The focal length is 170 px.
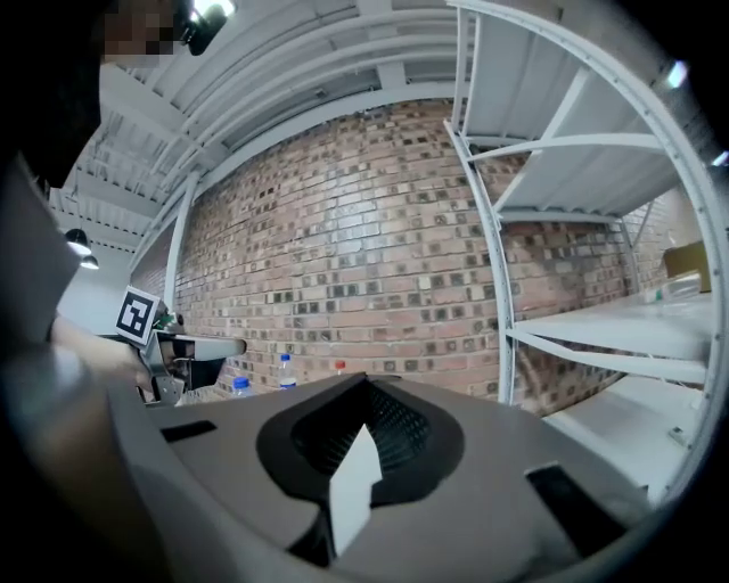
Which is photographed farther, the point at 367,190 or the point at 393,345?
the point at 367,190

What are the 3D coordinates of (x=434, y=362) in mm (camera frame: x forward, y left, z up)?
(575, -267, -287)

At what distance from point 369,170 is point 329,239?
39.9cm

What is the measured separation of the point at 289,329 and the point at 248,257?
508mm

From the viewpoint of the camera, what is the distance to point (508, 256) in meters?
0.543

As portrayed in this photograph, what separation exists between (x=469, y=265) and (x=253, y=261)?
106.3cm

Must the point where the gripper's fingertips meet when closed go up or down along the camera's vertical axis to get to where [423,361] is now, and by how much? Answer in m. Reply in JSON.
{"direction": "down", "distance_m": 0.232}

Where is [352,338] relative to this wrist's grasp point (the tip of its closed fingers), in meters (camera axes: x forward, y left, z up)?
(0.562, 0.031, -0.163)

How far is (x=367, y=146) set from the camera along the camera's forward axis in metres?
0.773

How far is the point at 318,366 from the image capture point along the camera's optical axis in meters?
0.695

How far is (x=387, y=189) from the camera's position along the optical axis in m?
0.707

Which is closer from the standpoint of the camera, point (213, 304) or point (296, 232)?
point (296, 232)

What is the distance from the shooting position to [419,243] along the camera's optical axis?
25.29 inches

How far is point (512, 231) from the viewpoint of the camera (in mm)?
546

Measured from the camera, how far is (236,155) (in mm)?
1169

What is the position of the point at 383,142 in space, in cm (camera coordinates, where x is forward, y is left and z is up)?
(75.0, -11.2, 74.7)

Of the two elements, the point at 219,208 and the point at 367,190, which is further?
the point at 219,208

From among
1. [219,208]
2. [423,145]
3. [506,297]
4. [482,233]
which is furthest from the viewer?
[219,208]

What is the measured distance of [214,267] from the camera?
999 mm

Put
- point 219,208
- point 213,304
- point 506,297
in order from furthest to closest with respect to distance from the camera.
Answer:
point 219,208, point 213,304, point 506,297

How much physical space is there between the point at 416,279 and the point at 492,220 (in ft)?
1.188

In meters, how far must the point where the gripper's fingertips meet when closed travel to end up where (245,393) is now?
0.447

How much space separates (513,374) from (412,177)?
87.4 centimetres

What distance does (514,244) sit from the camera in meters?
0.540

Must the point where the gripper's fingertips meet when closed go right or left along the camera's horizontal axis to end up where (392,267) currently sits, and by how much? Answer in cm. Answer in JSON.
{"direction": "right", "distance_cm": 12.5}

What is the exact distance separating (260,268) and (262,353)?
455 millimetres

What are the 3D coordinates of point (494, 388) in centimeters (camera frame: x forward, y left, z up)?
(49.8, -50.5, -39.6)
